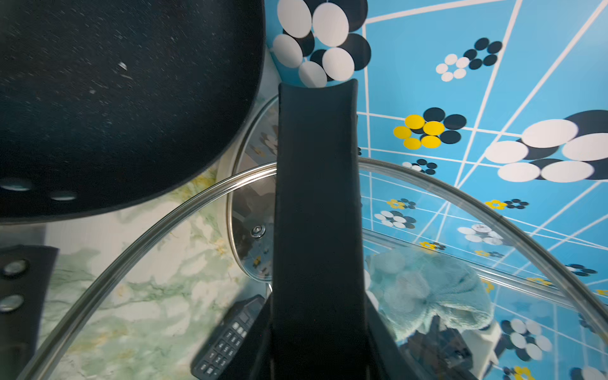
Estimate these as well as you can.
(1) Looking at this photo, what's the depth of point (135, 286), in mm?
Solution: roughly 259 mm
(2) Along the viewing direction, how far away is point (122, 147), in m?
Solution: roughly 0.195 m
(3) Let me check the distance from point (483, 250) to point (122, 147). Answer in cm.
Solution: roughly 83.8 cm
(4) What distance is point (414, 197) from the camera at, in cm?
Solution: roughly 56.3 cm
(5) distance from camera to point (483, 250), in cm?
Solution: roughly 63.0 cm
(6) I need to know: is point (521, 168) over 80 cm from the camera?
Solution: nope
